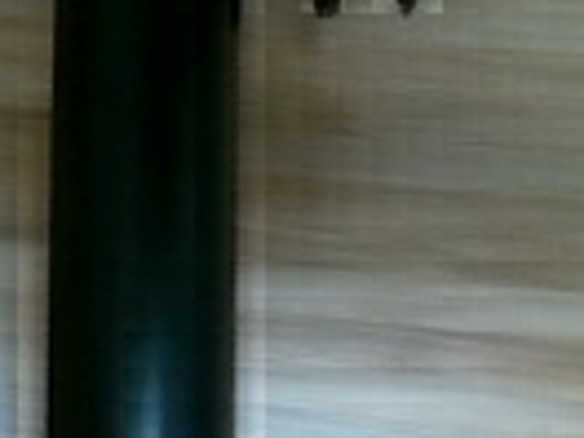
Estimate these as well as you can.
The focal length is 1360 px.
How far is pixel (435,303) from me, looking through this camera? (Unit: mm) Roughly is fine.
218 millimeters
Quick one: depth of pixel (533,316)? (Unit: mm) Roughly is fine.
220 millimeters
Tell me how far into the scene pixel (11,356) sits, measured from the camera. (Unit: mm) Roughly is fine.
208 millimeters
Quick one: depth of pixel (457,249)? (Unit: mm) Roughly is fine.
220 millimeters
Along the viewing direction, how far away is pixel (298,285)? (Unit: mm) Roughly is fine.
216 millimeters
Judge whether pixel (506,33) lies more than 150 millimeters away from the camera. (Y/N)
Y
How far does pixel (365,232) lie from the point of view of this shot? (Unit: mm) Roughly is fine.
219 millimeters
